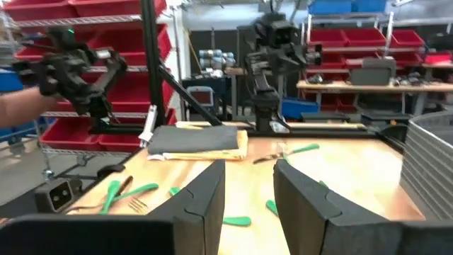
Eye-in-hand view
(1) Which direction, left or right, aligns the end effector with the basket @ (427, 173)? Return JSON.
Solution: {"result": "right"}
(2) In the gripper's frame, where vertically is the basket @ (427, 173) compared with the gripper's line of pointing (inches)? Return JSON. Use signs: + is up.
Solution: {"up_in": -5.7}
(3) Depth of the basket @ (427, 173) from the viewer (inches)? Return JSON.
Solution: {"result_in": 14.8}
